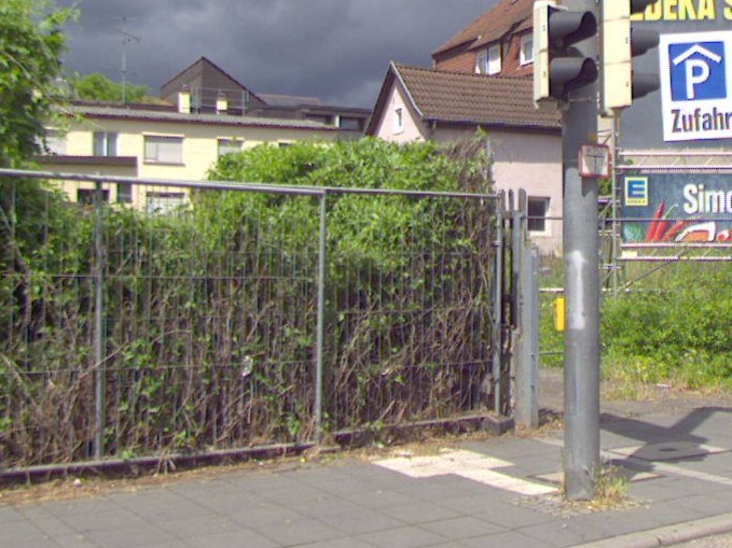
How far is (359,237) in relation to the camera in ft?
28.9

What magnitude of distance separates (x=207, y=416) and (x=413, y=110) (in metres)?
21.2

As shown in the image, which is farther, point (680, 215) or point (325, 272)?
point (680, 215)

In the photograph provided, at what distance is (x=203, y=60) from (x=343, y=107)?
30.8ft

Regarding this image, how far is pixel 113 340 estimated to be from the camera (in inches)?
285

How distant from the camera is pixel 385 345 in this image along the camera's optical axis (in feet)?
28.7

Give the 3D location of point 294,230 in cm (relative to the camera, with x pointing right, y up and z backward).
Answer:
(-53, 32, -828)

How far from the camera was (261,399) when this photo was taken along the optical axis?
782 centimetres

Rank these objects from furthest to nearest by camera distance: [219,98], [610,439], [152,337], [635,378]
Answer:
[219,98]
[635,378]
[610,439]
[152,337]

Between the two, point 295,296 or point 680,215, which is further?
point 680,215

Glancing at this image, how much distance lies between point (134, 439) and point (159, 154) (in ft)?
146

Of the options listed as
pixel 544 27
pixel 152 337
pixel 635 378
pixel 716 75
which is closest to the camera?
pixel 544 27

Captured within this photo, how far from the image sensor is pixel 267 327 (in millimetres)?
7930

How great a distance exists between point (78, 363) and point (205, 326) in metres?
0.91

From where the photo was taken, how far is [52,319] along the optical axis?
735 cm

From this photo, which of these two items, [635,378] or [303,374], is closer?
[303,374]

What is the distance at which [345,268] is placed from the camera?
27.7 ft

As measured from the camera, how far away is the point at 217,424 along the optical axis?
766 centimetres

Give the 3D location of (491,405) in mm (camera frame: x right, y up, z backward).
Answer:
(1093, -1091, -9216)

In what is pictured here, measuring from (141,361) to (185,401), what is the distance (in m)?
0.45

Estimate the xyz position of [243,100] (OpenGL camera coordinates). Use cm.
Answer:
(-783, 1081, -6959)

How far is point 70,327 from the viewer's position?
7194mm

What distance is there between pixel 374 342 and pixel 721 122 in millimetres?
8972
